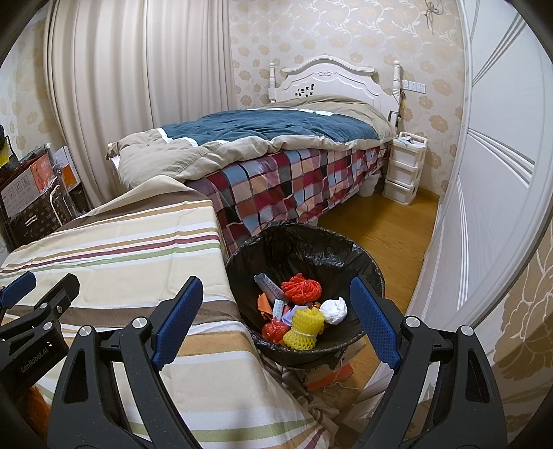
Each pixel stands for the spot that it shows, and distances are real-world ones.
The distance of the spot at (267, 396) from the spot at (374, 209) is about 64 inches.
The spot at (417, 218) is at a depth of 57 inches.
The nearer to the camera, of the spot at (374, 209) and the spot at (273, 214), is the spot at (273, 214).
Looking at the spot at (109, 250) and the spot at (267, 396), what sits nearer the lens is the spot at (267, 396).
In this image, the depth of the spot at (315, 279) is roughly 17 inches.
The camera sees the spot at (363, 241) at a depth of 49 inches.
